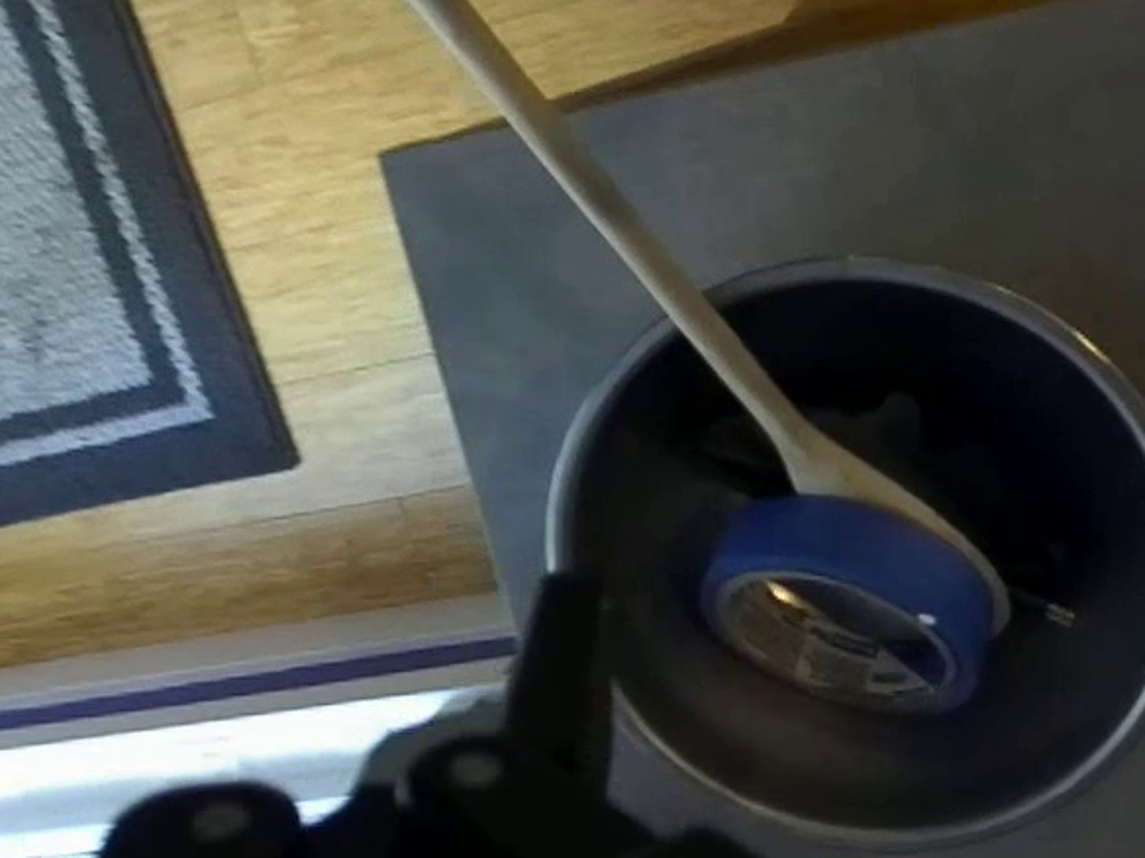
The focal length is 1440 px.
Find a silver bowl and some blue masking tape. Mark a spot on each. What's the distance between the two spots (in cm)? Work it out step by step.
Silver bowl: at (938, 371), depth ≈ 45.5 cm
Blue masking tape: at (842, 596), depth ≈ 44.3 cm
Difference across the image ≈ 7.7 cm
Depth difference = 45.5 - 44.3 = 1.2 cm
Total distance = sqrt(difference across the image^2 + depth difference^2) = sqrt(7.7^2 + 1.2^2) = 7.8 cm
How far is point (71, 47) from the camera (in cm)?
138.7
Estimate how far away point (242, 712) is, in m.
1.43
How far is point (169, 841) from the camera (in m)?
0.10
